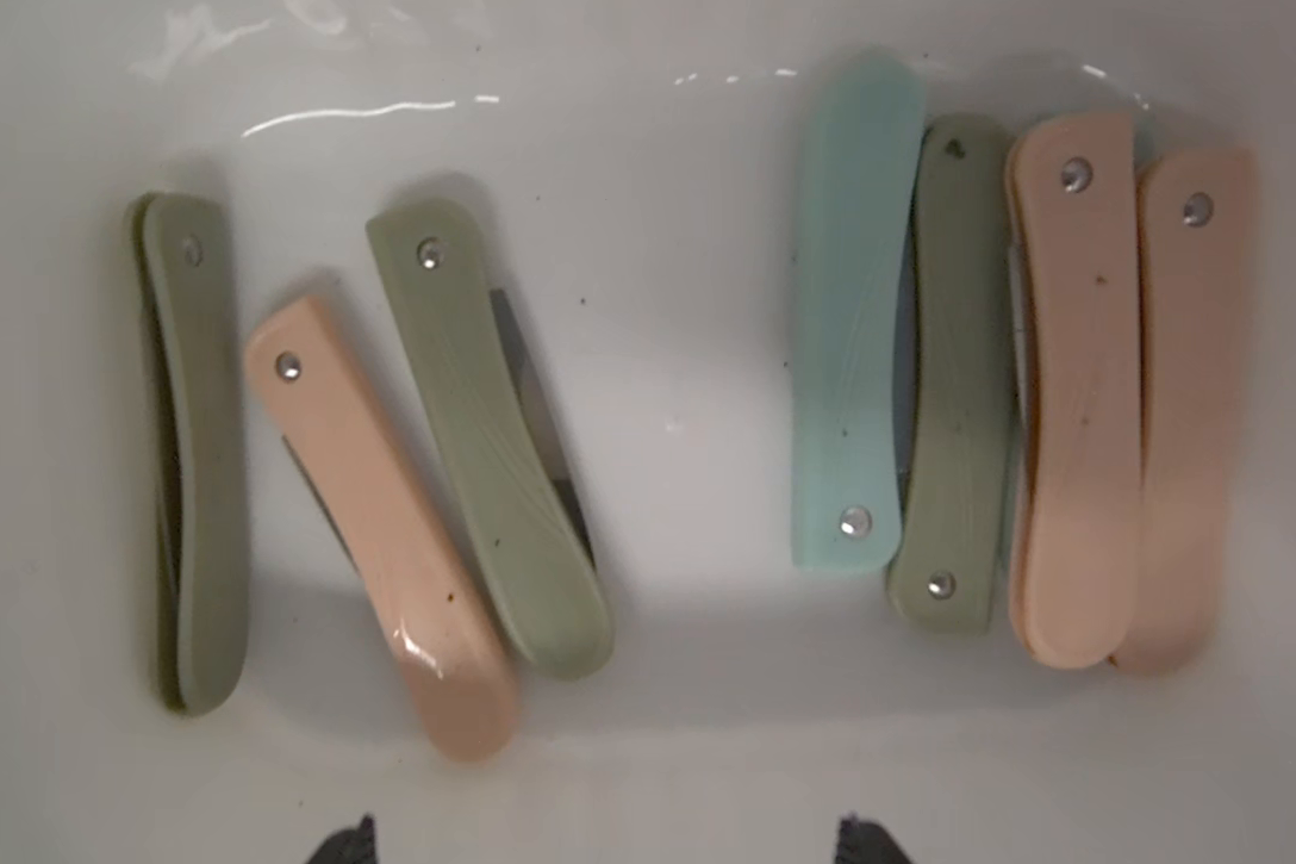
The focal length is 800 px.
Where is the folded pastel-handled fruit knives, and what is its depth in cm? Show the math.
Pixel: (379, 521)
Edges: (277, 312), (498, 750)
Size in pixels = sqrt((498 - 277)^2 + (750 - 312)^2) = 491 px
Real size: about 9.9 cm
Depth = focal length * real size / size in pixels = 800 * 9.9 / 491 = 16.1 cm
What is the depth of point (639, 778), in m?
0.173
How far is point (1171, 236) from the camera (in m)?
0.155
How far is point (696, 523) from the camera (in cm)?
17.8
